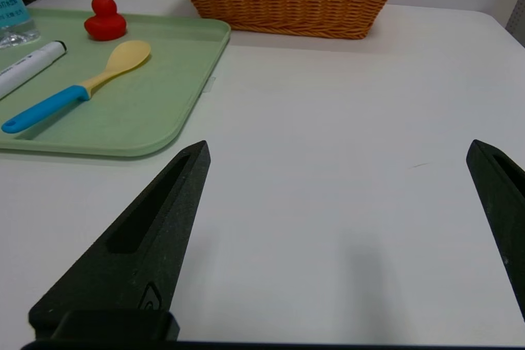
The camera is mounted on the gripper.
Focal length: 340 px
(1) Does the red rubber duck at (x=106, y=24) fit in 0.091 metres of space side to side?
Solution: yes
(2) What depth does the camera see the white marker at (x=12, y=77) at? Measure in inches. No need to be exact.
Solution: around 12 inches
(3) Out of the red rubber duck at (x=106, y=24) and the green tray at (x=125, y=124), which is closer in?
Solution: the green tray
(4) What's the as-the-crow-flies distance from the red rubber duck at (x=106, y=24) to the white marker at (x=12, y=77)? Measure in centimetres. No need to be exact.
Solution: around 13 centimetres
